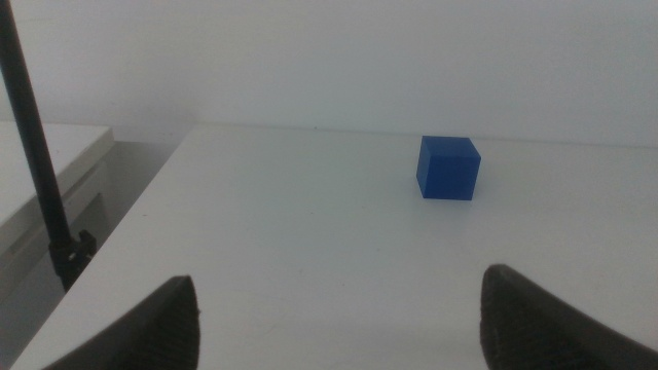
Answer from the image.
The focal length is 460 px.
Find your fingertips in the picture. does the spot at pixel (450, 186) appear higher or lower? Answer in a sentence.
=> The spot at pixel (450, 186) is higher in the picture.
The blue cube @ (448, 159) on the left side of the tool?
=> No
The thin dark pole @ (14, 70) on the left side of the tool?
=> Yes
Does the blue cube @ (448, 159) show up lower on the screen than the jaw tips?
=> No.
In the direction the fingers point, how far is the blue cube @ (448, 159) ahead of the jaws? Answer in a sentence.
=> The blue cube @ (448, 159) lies ahead of the gripper tips, along the gripper axis, by 33.8 cm.
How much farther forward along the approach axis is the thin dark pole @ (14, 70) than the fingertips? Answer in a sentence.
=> The fingertips would draw level with the thin dark pole @ (14, 70) after a forward move of 29.5 cm.
